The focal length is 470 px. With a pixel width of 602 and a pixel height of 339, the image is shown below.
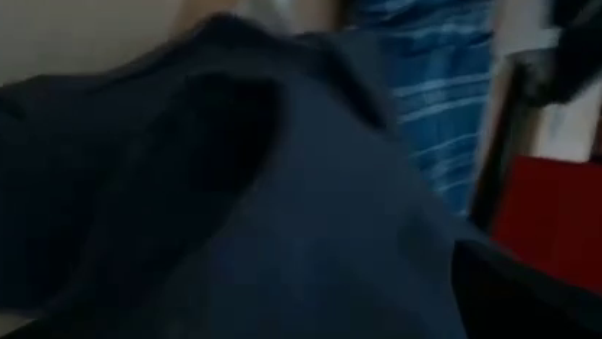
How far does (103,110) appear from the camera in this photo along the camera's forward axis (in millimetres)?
143

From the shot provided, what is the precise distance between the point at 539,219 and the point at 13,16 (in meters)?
0.548

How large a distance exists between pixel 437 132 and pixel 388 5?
106mm

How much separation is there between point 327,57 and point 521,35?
40.6 centimetres

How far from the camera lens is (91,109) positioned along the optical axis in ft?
0.466

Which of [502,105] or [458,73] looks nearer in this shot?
[458,73]

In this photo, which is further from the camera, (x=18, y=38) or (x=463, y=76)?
(x=463, y=76)

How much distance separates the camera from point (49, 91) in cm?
14.3

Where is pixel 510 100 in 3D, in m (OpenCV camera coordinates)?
(0.286, -0.094, 0.651)

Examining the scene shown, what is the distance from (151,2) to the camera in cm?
19.2

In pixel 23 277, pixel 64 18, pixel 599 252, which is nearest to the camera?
pixel 23 277

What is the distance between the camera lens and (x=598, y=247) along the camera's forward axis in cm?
50.2

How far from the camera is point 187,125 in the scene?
5.54 inches

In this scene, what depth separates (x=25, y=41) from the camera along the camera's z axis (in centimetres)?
15.5

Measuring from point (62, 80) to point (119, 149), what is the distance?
40mm

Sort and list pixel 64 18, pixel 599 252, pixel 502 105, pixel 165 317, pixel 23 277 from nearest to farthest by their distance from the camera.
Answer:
pixel 165 317
pixel 23 277
pixel 64 18
pixel 599 252
pixel 502 105

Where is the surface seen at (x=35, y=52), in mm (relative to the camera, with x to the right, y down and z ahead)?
(-92, -40, 159)

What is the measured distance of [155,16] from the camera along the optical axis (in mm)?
195

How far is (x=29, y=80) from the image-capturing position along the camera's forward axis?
0.155 meters

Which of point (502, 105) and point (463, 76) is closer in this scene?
point (463, 76)

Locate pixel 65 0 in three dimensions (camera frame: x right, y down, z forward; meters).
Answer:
(-0.084, -0.060, 0.164)

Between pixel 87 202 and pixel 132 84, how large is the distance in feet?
0.154

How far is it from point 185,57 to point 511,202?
1.610 feet
